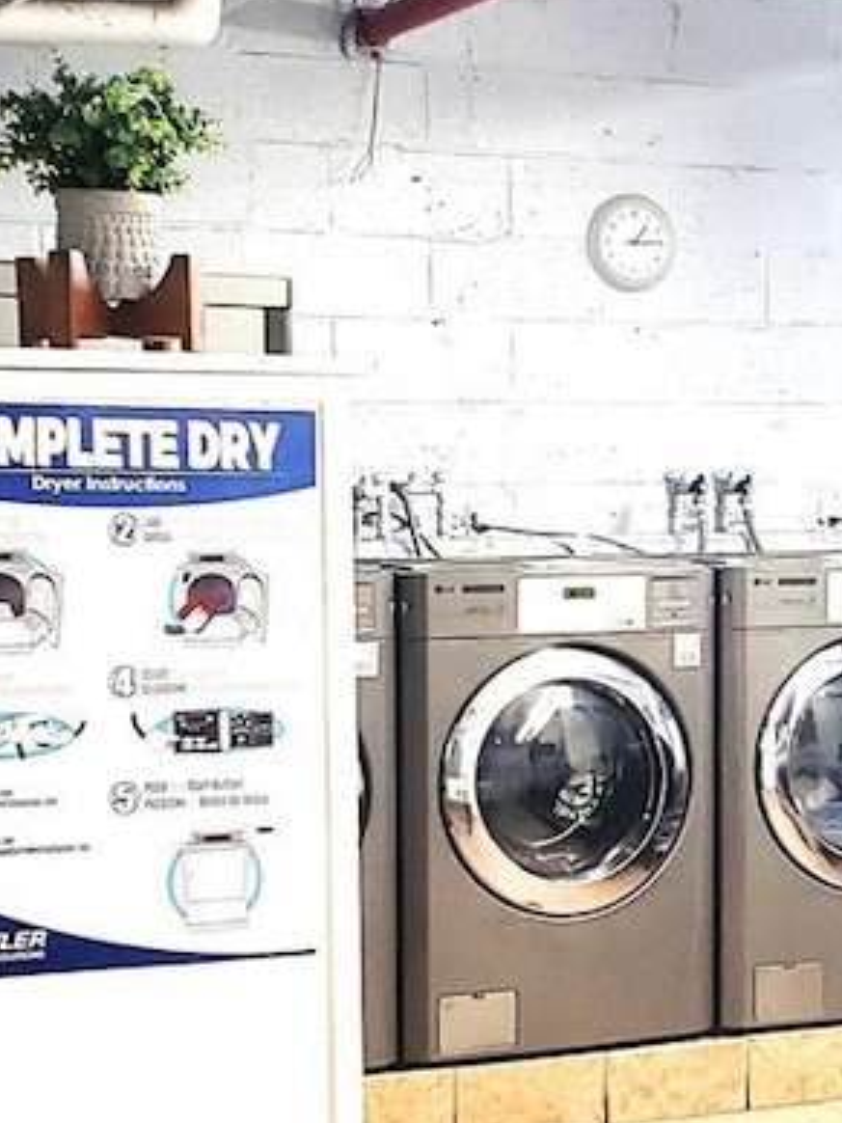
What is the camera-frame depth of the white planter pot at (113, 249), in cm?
320.7
